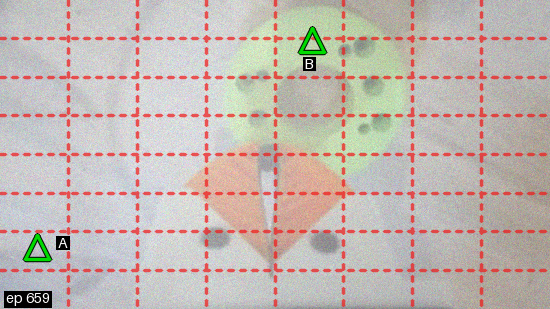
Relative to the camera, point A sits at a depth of 25.4 cm.
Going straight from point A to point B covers 21.7 cm.
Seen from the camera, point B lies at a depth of 18.1 cm.
